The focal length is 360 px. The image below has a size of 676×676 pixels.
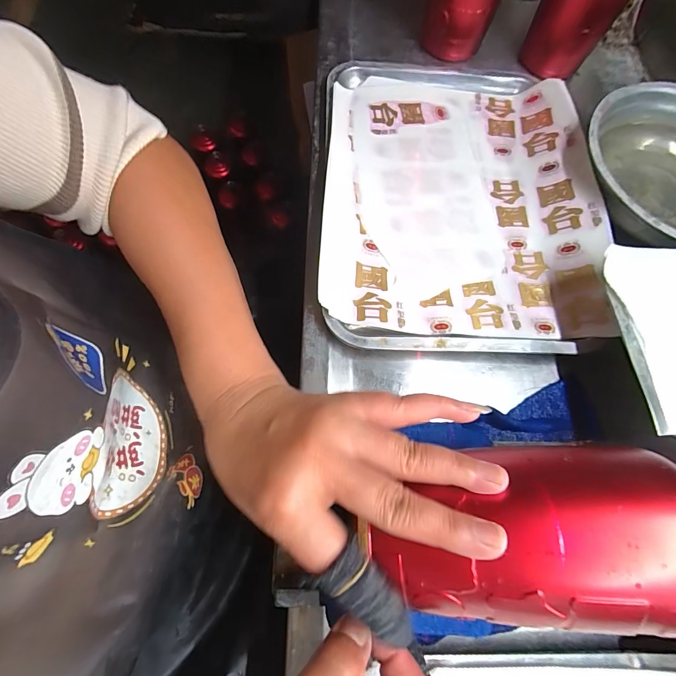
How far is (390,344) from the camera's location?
0.967 feet

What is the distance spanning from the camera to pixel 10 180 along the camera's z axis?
0.665 ft

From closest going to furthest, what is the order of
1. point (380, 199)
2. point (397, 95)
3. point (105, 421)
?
point (105, 421) → point (380, 199) → point (397, 95)

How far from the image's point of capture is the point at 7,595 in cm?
15.1

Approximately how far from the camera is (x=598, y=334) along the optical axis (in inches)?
12.07

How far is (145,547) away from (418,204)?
1.159 ft

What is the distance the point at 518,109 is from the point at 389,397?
410 millimetres

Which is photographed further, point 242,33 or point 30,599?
point 242,33

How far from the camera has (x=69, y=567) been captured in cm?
17.6

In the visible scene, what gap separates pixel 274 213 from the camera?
3.033ft

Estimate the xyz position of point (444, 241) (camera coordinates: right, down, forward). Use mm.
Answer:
(104, -94, 351)

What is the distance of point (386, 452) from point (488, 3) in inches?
19.47

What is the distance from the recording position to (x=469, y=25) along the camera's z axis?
1.331 ft

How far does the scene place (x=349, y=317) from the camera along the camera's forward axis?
305 mm

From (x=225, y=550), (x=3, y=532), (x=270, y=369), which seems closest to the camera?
(x=3, y=532)

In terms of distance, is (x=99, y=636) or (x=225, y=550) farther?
(x=225, y=550)

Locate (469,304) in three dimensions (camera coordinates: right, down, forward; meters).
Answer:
(0.121, -0.031, 0.329)

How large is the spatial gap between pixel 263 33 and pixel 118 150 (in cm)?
146.8

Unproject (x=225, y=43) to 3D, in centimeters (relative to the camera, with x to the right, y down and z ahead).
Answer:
(-43.5, -114.0, 138.6)

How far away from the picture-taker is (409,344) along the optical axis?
0.295m

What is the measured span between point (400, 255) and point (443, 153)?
143 millimetres

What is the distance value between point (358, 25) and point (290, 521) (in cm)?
59.2

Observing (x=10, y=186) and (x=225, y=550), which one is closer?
(x=10, y=186)
